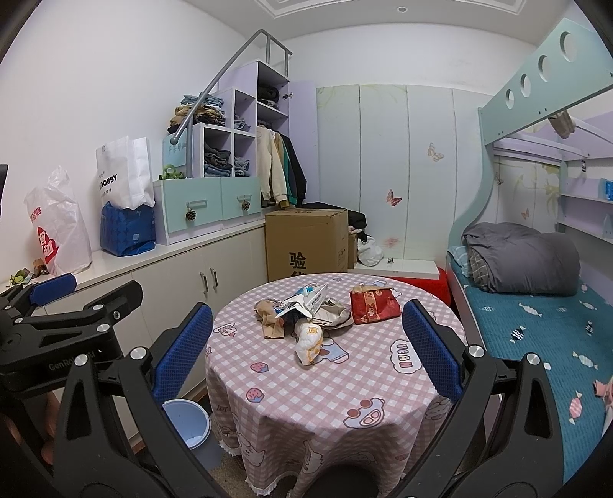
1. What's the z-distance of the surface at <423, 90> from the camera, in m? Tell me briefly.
Seen from the camera, the surface at <423, 90> lies at a depth of 1.51m.
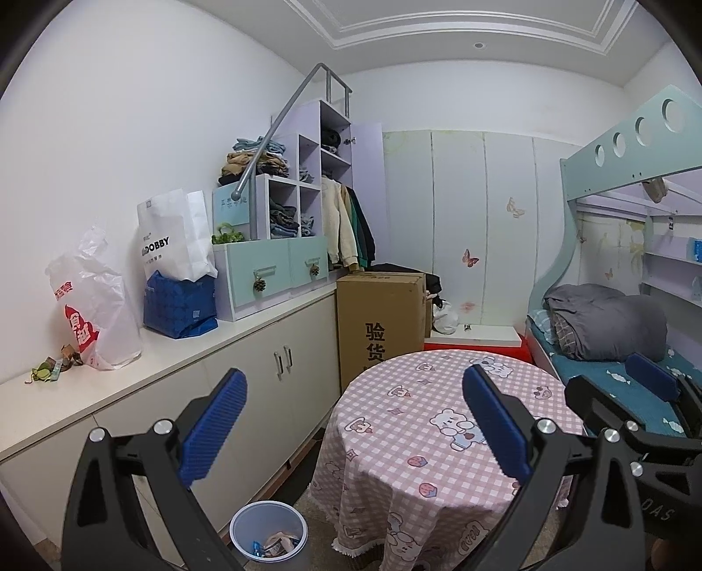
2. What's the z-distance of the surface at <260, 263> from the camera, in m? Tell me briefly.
Seen from the camera, the surface at <260, 263> lies at a depth of 1.08m.
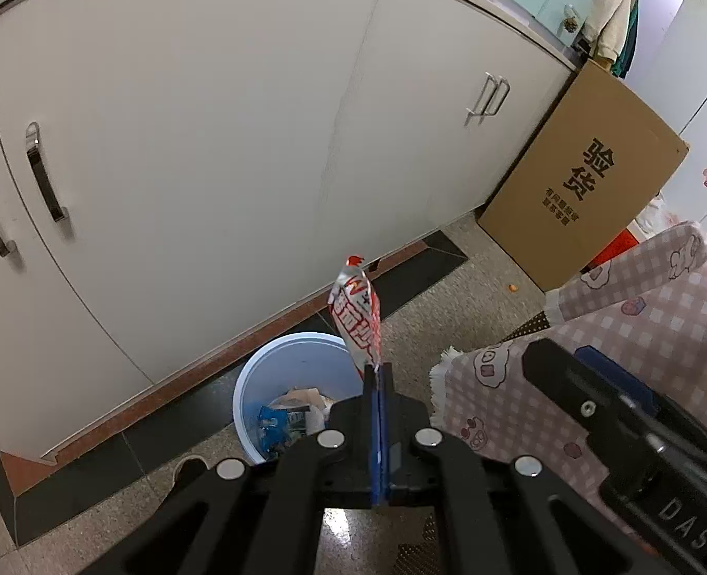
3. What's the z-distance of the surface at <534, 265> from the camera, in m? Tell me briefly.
Seen from the camera, the surface at <534, 265> lies at a depth of 1.12m.
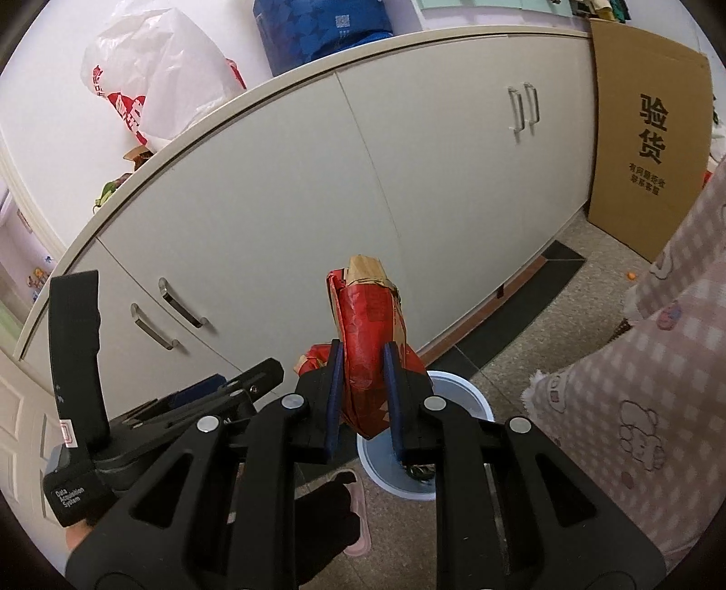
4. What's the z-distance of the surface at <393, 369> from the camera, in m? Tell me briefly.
Seen from the camera, the surface at <393, 369> lies at a depth of 0.10m.
